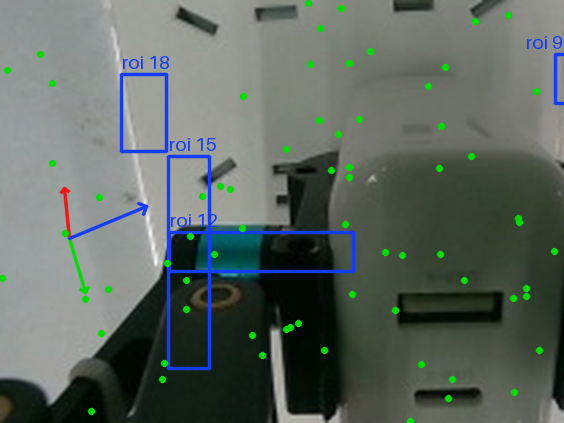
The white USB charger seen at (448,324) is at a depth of 0.08 meters.
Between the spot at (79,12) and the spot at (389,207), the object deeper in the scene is the spot at (79,12).
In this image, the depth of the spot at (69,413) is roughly 0.07 meters.
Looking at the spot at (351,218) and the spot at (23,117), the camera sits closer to the spot at (351,218).
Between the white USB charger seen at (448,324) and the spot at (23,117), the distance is 0.11 meters.
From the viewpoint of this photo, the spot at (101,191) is 0.15 meters away.
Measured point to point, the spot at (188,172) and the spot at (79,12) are 0.05 meters apart.
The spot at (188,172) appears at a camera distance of 0.12 meters.
